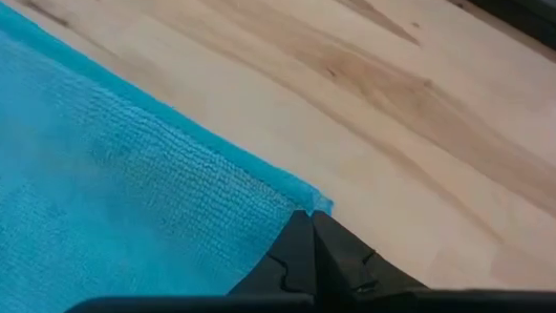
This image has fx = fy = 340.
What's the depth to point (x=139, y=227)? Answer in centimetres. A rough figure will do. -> It's 14 centimetres away.
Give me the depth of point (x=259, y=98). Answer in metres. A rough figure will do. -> 0.17 metres, roughly.
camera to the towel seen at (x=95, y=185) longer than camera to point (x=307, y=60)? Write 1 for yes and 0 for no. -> 0
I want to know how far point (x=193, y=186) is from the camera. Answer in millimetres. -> 145 millimetres, roughly.
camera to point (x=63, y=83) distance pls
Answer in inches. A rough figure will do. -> Approximately 6 inches.
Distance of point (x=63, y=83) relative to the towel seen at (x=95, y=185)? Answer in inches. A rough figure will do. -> They're about 2 inches apart.
